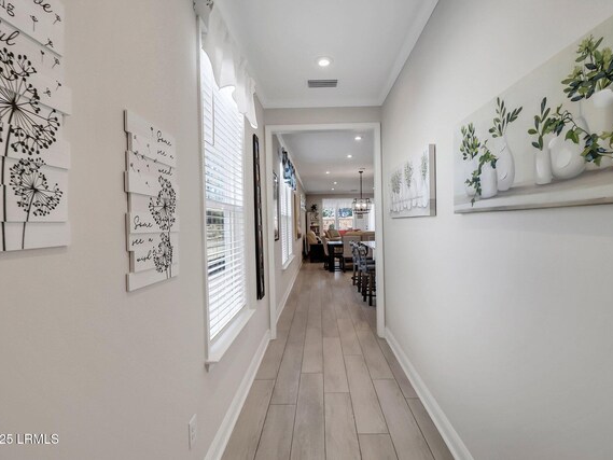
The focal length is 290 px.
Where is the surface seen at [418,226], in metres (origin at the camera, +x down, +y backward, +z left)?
(-0.02, -2.13, -0.85)

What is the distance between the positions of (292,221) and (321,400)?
188 inches

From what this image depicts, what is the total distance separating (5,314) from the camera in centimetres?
56

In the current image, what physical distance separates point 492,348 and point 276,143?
12.0 ft

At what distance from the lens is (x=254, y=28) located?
2036 millimetres

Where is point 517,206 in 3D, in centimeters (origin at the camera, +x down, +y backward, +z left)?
(-8, -99, -75)

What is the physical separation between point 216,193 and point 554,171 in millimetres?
1632

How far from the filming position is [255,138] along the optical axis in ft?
9.01

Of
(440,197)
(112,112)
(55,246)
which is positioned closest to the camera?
(55,246)

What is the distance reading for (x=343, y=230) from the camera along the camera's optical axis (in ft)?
42.6

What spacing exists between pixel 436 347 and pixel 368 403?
66cm

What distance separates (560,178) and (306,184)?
925cm

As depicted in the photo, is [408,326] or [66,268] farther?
[408,326]

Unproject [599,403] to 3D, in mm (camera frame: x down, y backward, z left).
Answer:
(471, -748, -796)

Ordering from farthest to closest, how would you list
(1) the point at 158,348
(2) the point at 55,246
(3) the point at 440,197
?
1. (3) the point at 440,197
2. (1) the point at 158,348
3. (2) the point at 55,246

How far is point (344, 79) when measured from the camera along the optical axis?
275cm

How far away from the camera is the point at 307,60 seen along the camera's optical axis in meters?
2.44

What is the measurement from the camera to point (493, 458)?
122cm

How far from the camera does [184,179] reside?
4.40 feet

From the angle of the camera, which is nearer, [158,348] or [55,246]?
[55,246]

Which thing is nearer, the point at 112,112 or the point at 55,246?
the point at 55,246

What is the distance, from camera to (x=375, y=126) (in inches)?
127

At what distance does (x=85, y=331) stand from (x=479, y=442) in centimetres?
167
